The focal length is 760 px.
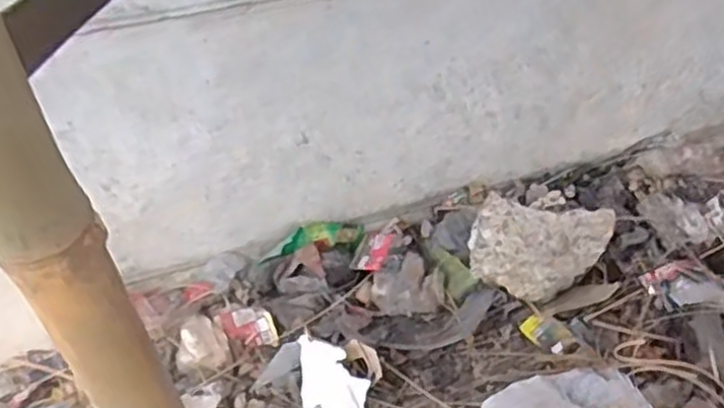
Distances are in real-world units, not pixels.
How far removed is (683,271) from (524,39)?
17.34 inches

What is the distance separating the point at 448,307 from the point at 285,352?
262 mm

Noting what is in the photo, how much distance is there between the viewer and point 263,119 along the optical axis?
3.859ft

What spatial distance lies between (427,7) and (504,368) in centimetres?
53.1

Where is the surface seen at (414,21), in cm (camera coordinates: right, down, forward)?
(8.4, -25.8, 113.7)

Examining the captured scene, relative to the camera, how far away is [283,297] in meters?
1.239

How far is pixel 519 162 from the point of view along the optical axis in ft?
4.324

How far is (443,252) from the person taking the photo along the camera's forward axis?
126.9 cm

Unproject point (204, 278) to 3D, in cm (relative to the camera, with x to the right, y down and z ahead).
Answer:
(-24.3, 12.5, 128.7)

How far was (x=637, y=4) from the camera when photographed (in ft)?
3.903

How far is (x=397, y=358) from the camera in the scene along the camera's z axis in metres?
1.146

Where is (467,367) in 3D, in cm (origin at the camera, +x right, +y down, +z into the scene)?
(16.0, 24.4, 110.2)

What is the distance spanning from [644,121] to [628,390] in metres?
0.584

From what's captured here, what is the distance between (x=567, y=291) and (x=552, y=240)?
4.02 inches

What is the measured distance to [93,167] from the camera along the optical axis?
45.94 inches

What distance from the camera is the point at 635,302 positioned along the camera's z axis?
44.54 inches

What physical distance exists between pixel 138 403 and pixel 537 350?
67.2cm

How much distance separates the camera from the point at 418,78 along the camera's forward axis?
3.919 feet
